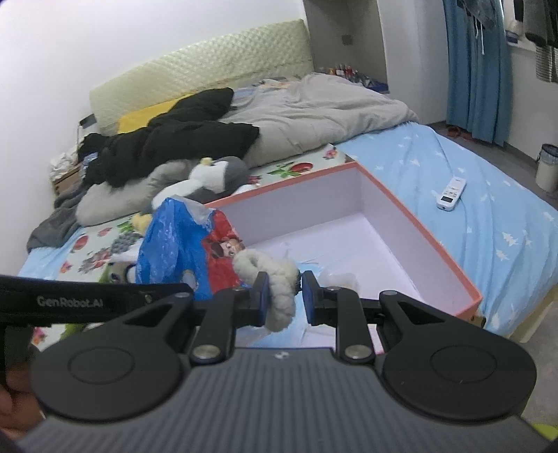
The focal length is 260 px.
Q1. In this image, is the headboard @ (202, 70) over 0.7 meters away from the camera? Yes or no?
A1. Yes

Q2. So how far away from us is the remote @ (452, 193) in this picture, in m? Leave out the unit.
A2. 0.480

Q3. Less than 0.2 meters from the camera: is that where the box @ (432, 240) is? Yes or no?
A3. No

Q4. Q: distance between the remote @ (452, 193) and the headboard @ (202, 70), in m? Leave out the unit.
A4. 1.868

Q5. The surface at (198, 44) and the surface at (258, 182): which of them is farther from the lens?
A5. surface at (198, 44)

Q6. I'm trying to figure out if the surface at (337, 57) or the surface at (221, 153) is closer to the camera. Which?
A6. surface at (221, 153)

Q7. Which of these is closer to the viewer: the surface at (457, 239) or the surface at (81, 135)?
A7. surface at (457, 239)

